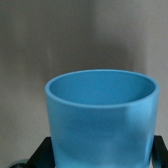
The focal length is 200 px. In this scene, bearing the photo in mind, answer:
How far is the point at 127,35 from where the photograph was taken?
0.192 m

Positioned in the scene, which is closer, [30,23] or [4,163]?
[30,23]

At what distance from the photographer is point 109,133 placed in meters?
0.115

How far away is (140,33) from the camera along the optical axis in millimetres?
190

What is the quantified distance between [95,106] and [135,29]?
111 millimetres

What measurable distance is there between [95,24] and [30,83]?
85 millimetres

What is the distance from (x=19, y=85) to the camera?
0.685 ft

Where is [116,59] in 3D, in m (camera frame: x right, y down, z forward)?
(0.032, -0.024, 0.197)

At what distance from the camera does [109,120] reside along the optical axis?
0.368 feet

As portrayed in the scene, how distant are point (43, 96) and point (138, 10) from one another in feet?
0.416

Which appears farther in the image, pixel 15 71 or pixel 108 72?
pixel 15 71

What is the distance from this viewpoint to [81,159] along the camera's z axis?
124 millimetres

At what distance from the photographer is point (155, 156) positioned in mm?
135

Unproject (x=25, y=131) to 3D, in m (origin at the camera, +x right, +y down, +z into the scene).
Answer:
(-0.057, 0.047, 0.216)

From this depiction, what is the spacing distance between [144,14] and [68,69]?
0.092 m

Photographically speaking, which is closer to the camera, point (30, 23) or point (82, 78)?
point (82, 78)

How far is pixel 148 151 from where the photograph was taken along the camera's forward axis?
133mm
